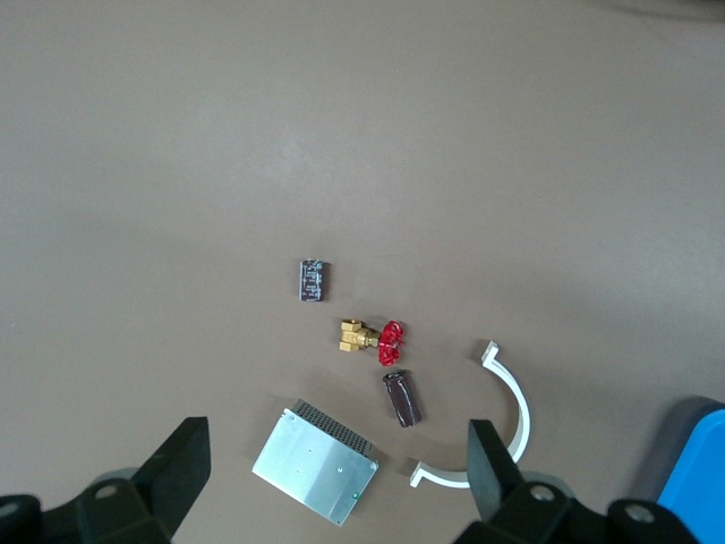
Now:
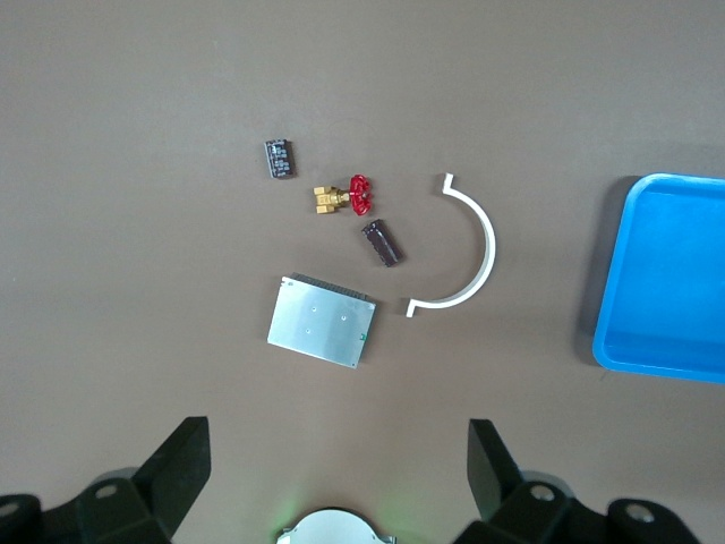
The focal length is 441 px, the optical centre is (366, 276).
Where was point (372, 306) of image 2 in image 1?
[374, 466]
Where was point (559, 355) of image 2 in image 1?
out of view
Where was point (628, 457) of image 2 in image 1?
out of view
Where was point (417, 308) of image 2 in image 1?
[424, 480]
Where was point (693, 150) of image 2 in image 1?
out of view
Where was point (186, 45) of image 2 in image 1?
[245, 141]
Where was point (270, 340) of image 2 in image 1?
[255, 469]
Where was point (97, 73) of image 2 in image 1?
[150, 146]
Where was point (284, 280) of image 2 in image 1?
[286, 412]
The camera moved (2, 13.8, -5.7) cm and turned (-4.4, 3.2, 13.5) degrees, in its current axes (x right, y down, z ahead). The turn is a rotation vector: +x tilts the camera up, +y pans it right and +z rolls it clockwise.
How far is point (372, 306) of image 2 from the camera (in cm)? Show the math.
Same point in image 1: (374, 466)
Lens distortion: small
Without the rotation = (374, 466) rotated by (4.4, -3.2, -13.5) degrees = (389, 423)
Parallax in y = 423 - 306 = 117 px
Pixels from centre = 423 - 276 = 147 px
Depth = (focal length · move down - pixels from centre · move ahead) / parallax = (441 · 13.8 - 147 · (-5.7)) / 117 = (6085.8 - (-837.9)) / 117 = 6923.7 / 117 = 59.2 cm
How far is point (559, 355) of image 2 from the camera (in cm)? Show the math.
Same point in image 1: out of view, so can't triangulate
Depth ≈ 62.4 cm
